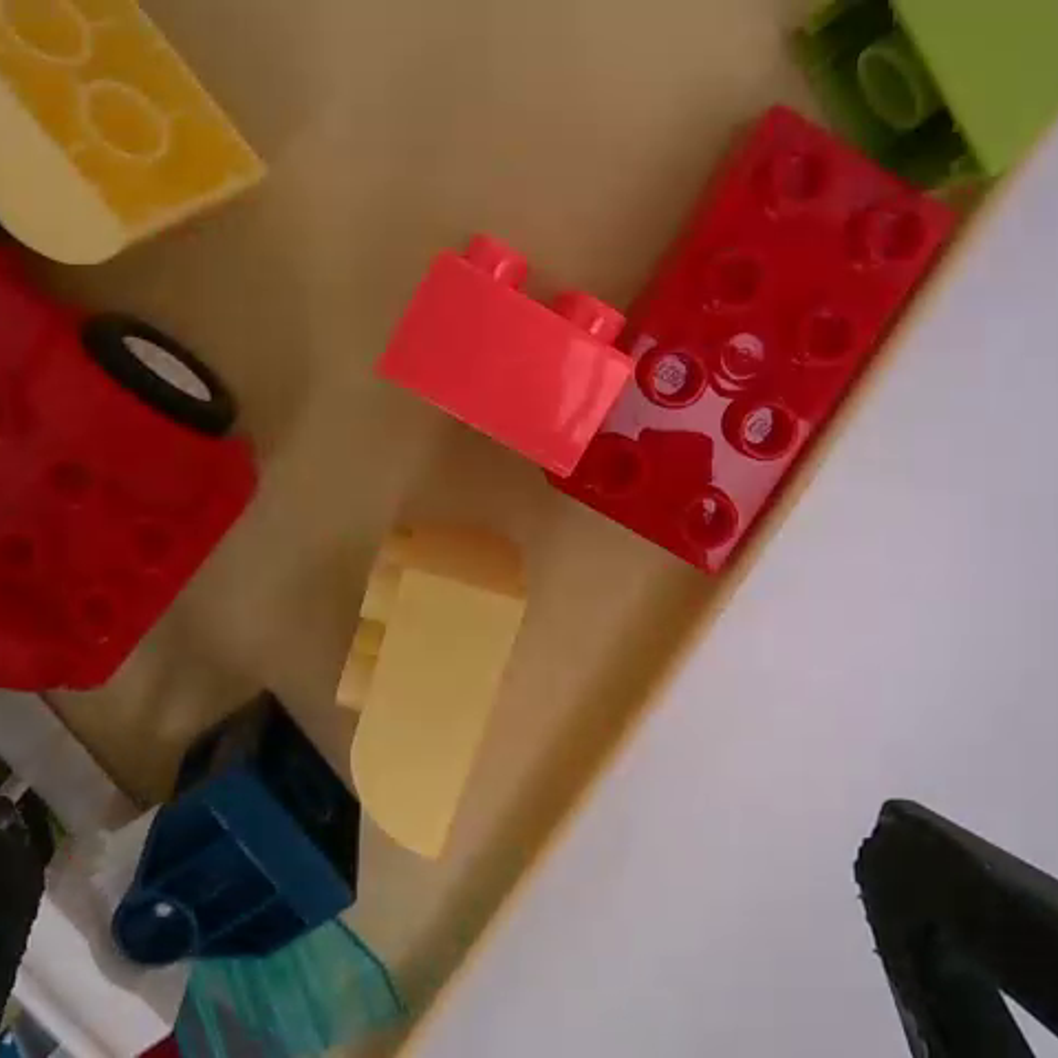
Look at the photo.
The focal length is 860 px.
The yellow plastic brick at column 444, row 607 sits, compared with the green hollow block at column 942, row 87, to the left in the photo.
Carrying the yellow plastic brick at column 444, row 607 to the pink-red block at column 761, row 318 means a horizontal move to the right in the frame.
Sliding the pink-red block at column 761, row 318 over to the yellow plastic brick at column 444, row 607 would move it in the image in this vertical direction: down.
